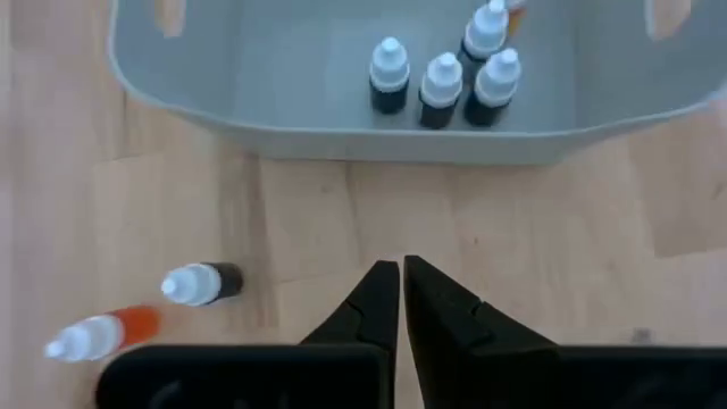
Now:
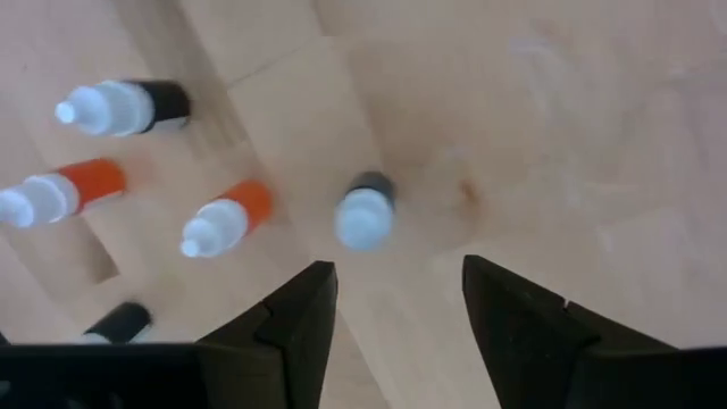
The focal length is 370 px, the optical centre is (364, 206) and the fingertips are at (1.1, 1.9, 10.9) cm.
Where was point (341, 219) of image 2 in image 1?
out of view
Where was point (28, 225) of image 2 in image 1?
[78, 360]
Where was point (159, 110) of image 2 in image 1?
[224, 291]
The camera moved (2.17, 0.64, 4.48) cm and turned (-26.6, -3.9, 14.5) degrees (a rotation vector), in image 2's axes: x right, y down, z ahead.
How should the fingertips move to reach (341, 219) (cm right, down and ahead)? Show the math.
Match in image 1: out of view, so can't triangulate
Depth ≈ 11.3 cm
Right of the camera = (x − centre x) × depth ÷ focal length = (341 − 364) × 11.3 ÷ 370 = -0.7 cm
Down from the camera = (y − centre y) × depth ÷ focal length = (219 − 206) × 11.3 ÷ 370 = 0.4 cm
From the fingertips = (right, down, depth) − fingertips = (-0.7, 0.4, 11.3) − (1.1, 1.9, 10.9) = (-1.8, -1.5, 0.4) cm
Between the fingers? maybe
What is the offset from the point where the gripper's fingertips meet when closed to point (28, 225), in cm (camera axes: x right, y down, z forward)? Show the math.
Match in image 1: (78, 360)
Lens distortion: small
With the camera's turn undone = (78, 360) rotated by (26.6, 3.9, -14.5) degrees = (164, 232)
Parallax in x = 164 − 28 = 136 px
Pixels from centre = 164 − 364 = -200 px
Depth = (focal length × move right − pixels from centre × move ahead) ÷ parallax = (370 × 2.17 − (-200) × 4.48) ÷ 136 = (802.9 − (-896)) ÷ 136 = 1698.9 ÷ 136 = 12.5 cm
Right of the camera ≈ -11.5 cm
Down from the camera ≈ 0.7 cm
From the fingertips = (right, down, depth) − fingertips = (-11.5, 0.7, 12.5) − (1.1, 1.9, 10.9) = (-12.6, -1.2, 1.6) cm
Between the fingers? no
